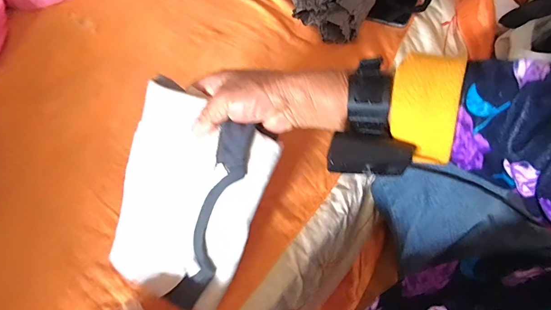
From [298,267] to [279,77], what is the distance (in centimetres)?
24.8

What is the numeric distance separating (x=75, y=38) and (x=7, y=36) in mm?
122

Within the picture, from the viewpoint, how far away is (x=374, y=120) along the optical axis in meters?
0.304

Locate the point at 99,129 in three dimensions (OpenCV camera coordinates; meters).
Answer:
(-0.260, -0.041, 0.570)

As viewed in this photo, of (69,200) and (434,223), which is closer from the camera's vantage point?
(434,223)

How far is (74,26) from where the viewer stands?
680 mm

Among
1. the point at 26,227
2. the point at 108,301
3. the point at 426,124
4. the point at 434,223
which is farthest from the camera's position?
the point at 26,227

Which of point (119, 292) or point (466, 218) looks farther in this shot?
point (119, 292)

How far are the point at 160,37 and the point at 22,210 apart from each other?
0.328m

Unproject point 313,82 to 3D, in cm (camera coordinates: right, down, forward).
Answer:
(3.4, -6.4, 30.8)

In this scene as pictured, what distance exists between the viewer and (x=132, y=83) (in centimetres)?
60.3

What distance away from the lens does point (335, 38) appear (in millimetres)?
546

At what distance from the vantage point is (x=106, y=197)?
519mm

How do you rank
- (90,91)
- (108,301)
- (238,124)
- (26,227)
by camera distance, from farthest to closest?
(90,91), (26,227), (108,301), (238,124)

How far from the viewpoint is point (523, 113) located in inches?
9.58

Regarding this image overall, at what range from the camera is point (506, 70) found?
10.44 inches

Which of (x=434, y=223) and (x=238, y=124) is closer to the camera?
(x=238, y=124)

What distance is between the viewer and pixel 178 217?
15.91 inches

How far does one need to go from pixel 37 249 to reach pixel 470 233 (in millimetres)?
531

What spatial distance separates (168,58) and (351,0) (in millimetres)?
312

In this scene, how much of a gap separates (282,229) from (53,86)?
0.450 m

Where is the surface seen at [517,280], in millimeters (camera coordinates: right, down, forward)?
(219, 113, 313)

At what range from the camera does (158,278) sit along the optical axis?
439 millimetres
